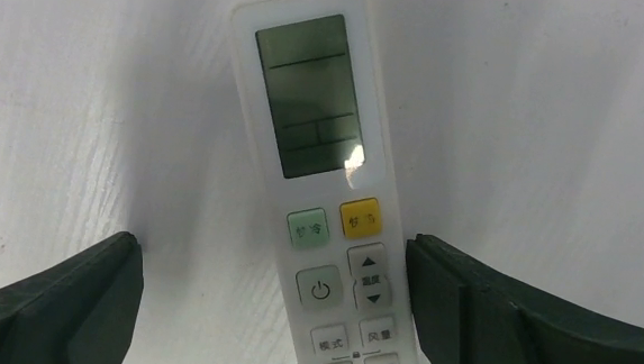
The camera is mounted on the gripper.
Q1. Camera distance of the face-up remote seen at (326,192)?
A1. approx. 4.9 in

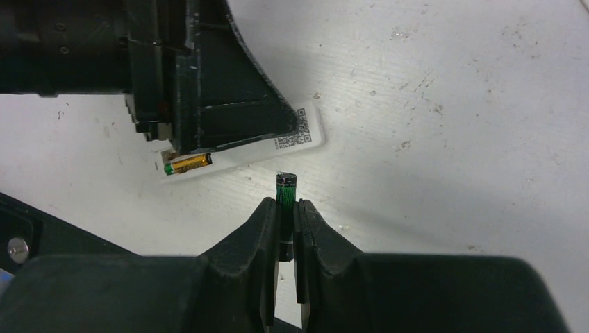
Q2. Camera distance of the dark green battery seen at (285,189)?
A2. approx. 5.6 in

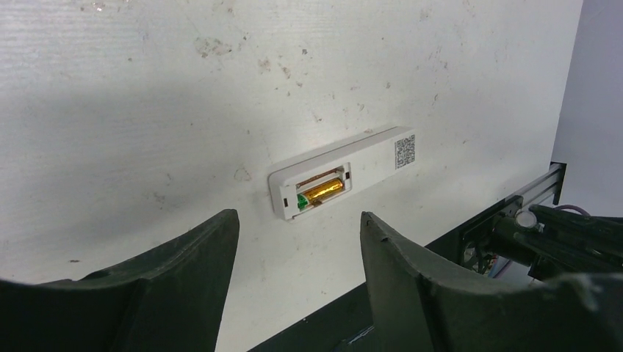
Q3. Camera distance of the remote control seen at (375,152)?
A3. approx. 10.1 in

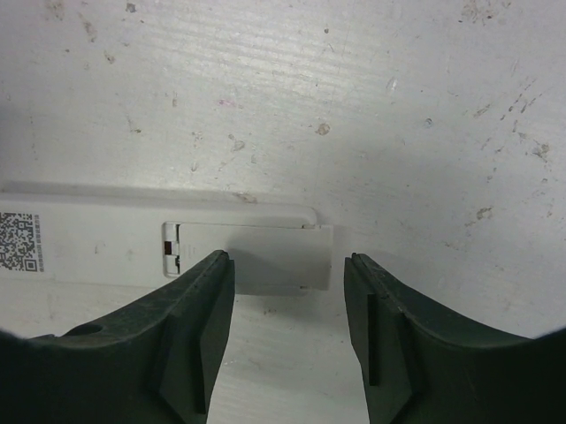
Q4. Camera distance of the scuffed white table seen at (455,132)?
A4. approx. 6.1 in

